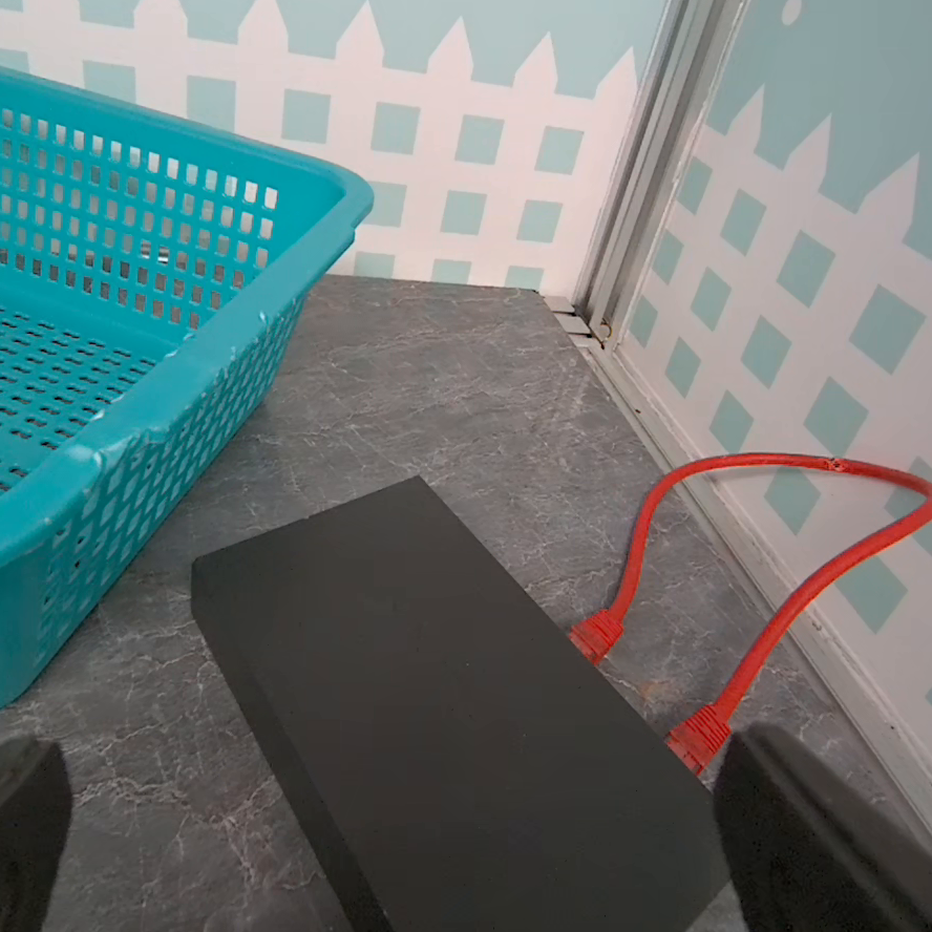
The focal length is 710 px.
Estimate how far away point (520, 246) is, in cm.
55.6
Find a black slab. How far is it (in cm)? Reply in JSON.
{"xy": [508, 821], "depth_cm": 19.3}
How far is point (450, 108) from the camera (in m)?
0.491
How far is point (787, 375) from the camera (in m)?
0.383
